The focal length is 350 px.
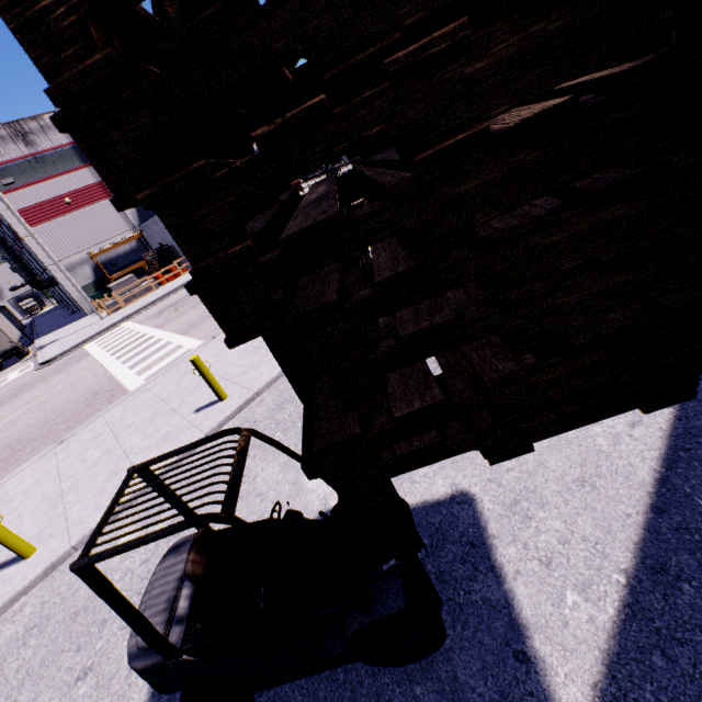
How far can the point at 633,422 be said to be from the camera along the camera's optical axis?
3.95m

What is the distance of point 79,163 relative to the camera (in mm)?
30703

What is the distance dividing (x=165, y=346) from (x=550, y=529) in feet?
49.0

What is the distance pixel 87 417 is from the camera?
36.8ft

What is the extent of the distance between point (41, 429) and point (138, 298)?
18.2 metres

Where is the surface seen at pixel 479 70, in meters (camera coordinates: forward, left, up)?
(0.73, -0.27, 0.59)

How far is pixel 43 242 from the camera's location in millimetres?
29641

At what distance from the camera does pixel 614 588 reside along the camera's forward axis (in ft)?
9.38

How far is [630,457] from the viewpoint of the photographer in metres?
3.65

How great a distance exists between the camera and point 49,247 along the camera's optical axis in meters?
30.0

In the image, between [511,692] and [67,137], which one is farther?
[67,137]

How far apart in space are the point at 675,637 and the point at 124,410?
442 inches

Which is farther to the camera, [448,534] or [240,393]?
[240,393]

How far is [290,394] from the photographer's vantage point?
733cm

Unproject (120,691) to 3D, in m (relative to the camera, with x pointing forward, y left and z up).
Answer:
(3.70, 2.43, -3.59)

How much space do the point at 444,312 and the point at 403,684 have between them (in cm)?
337

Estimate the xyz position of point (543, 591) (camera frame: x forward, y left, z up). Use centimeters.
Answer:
(302, -166, -207)

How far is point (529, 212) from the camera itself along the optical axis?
95 cm

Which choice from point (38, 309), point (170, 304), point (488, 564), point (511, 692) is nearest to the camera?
point (511, 692)

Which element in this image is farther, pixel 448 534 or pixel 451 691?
pixel 448 534

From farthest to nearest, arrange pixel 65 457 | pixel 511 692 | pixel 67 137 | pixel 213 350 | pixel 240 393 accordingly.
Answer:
pixel 67 137 → pixel 213 350 → pixel 65 457 → pixel 240 393 → pixel 511 692

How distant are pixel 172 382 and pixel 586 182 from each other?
35.7 ft

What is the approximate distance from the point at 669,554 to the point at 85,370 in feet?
67.0
